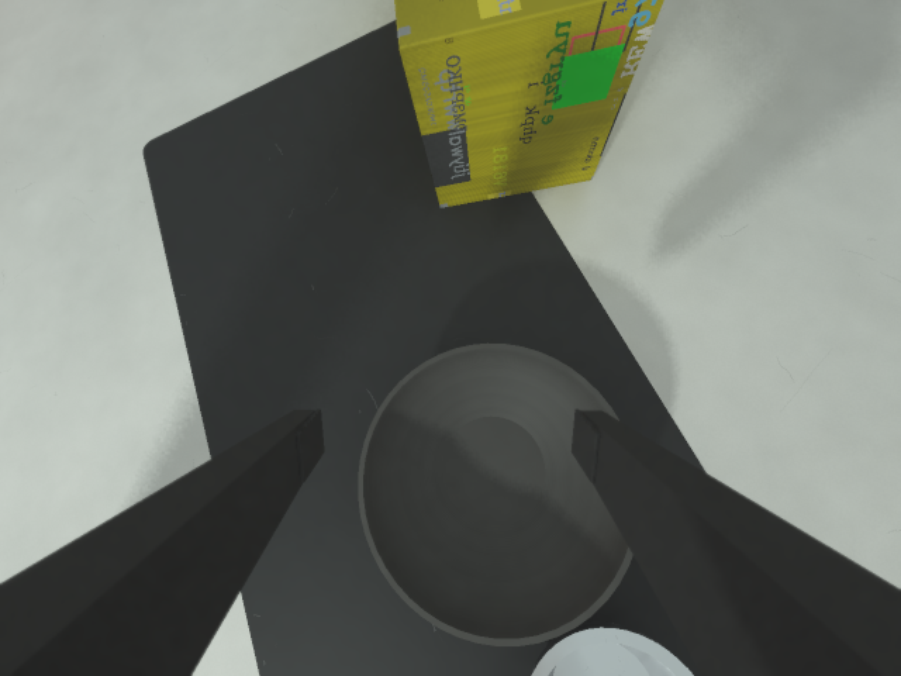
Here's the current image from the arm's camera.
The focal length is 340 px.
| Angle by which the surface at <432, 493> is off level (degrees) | 26 |
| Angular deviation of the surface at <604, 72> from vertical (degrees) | 0 |
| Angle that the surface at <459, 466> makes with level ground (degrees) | 0 |
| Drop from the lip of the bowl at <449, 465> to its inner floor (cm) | 3.0 |
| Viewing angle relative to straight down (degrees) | 15 |
